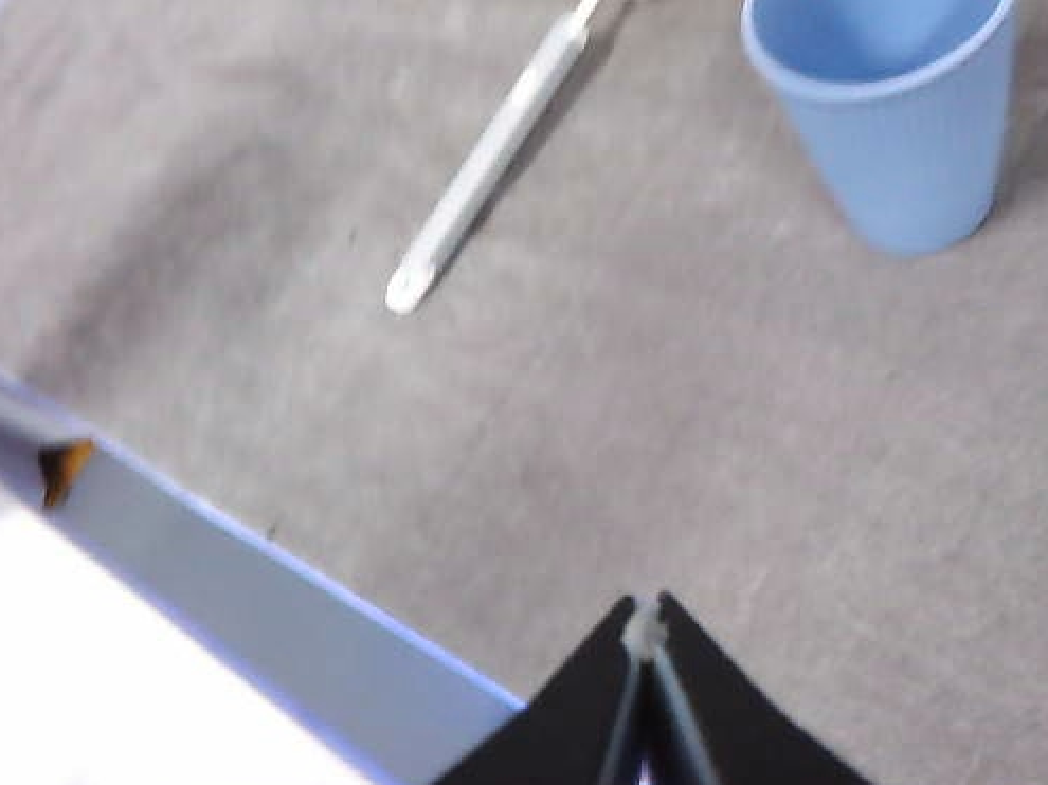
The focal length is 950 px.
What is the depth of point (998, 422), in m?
0.33
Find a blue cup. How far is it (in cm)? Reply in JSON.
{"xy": [877, 30], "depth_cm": 33.4}
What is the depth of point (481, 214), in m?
0.47
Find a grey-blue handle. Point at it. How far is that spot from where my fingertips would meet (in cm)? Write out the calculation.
Where the fingertips would meet: pixel (646, 618), depth ~ 13.4 cm
Grey-blue handle: pixel (458, 206), depth ~ 45.6 cm
Forward = object depth - fingertip depth = 45.6 - 13.4 = 32.2 cm
Right of the fingertips ~ -9.0 cm
Down from the fingertips ~ -13.5 cm
Total distance = sqrt(forward**2 + right**2 + down**2) = sqrt(32.2**2 + (-9.0)**2 + (-13.5)**2) = 36.1 cm
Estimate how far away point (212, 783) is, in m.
0.40
